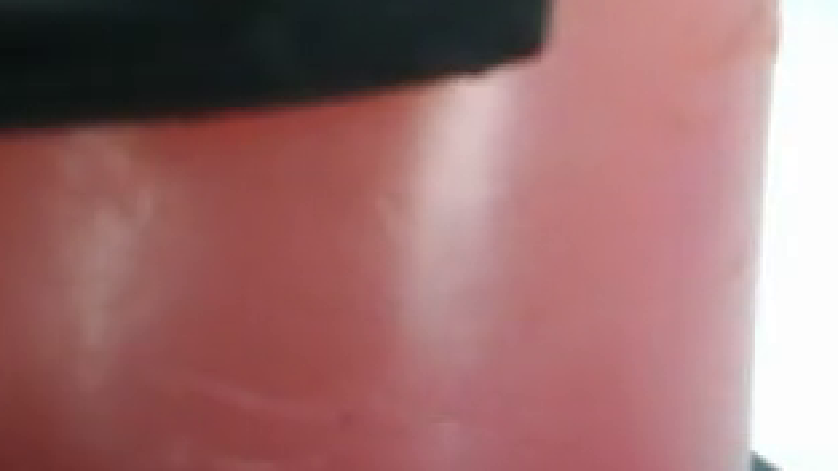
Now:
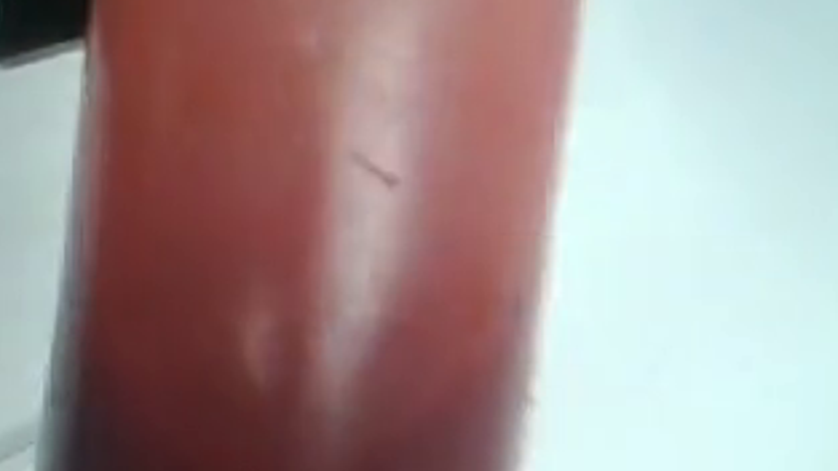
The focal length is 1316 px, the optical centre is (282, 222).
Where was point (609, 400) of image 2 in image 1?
out of view
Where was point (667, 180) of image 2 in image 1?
out of view
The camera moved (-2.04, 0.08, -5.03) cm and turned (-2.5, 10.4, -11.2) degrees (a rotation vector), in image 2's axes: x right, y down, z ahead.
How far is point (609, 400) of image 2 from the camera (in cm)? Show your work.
Match in image 1: out of view, so can't triangulate
Depth ~ 38.9 cm
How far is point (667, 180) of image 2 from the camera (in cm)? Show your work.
Match in image 1: out of view, so can't triangulate
Depth ~ 42.6 cm
